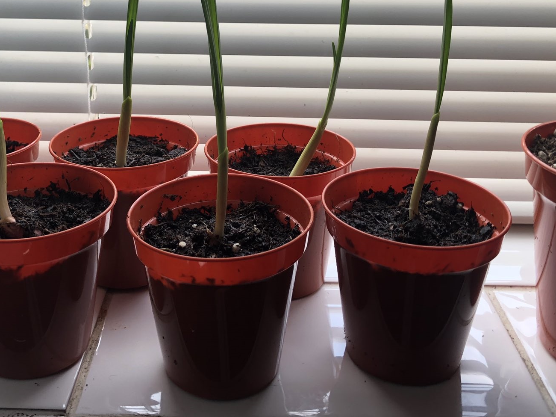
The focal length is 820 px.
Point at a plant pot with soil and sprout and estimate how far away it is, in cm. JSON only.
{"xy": [219, 249], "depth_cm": 41.9}
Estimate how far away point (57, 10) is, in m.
0.547
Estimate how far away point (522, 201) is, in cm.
56.7
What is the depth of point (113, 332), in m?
0.472
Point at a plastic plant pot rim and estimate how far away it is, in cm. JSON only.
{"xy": [408, 250], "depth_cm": 39.6}
